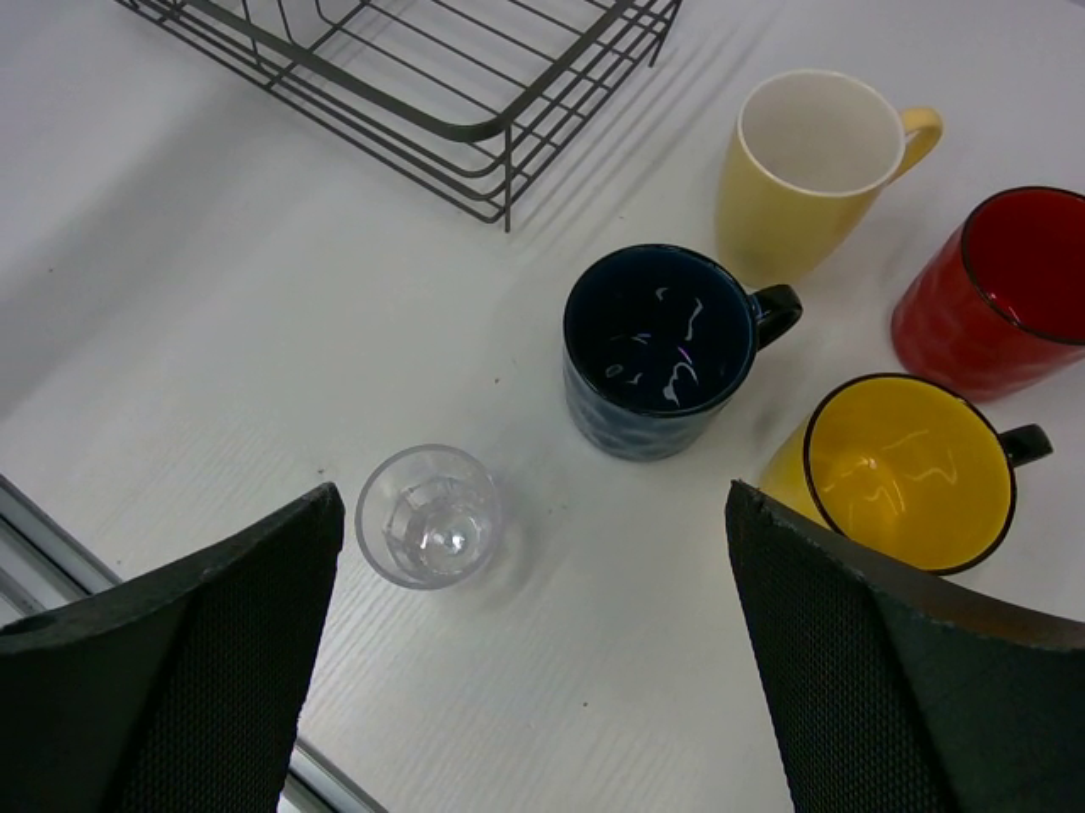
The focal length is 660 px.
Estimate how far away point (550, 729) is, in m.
0.317
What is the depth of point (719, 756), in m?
0.312
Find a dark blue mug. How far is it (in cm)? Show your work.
Pixel: (662, 348)
Edge pixels: (584, 436), (712, 259)
Size in pixels = √((712 - 584)² + (436 - 259)²) = 218 px
Actual size ≈ 11.0 cm
Distance = focal length × actual size / size in pixels = 660 × 11.0 / 218 = 33.3 cm
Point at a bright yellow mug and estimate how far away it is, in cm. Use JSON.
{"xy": [907, 473], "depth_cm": 33.0}
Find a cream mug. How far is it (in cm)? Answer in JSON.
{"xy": [806, 161], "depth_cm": 36.0}
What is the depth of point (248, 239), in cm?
42.2
